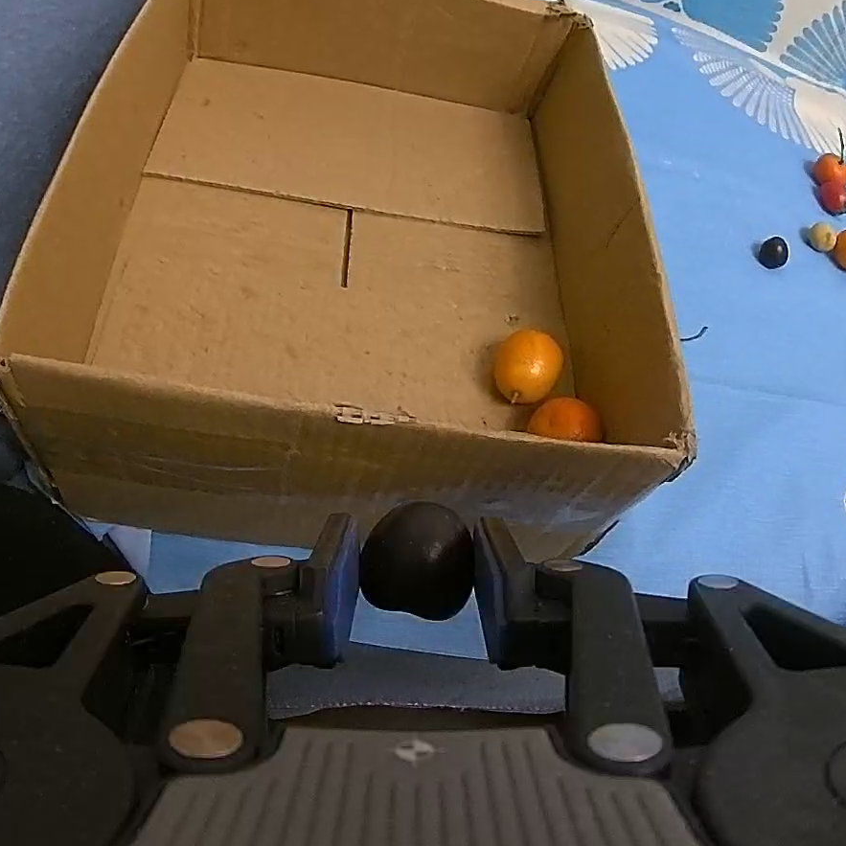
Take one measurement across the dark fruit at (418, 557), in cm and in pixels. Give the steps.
Real size ≈ 2.2 cm
Edges: (407, 612), (431, 503)
Size in the image = sqrt((431 - 407)^2 + (612 - 503)^2) = 112 px
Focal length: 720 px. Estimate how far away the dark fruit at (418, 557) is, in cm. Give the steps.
Distance from the camera = focal length * real size / size in the image = 720 * 2.2 / 112 = 14.1 cm
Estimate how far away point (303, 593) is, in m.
0.10
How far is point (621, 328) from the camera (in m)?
0.35
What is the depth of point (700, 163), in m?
0.58
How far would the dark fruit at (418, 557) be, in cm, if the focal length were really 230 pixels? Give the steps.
Distance from the camera = focal length * real size / size in the image = 230 * 2.2 / 112 = 4.5 cm
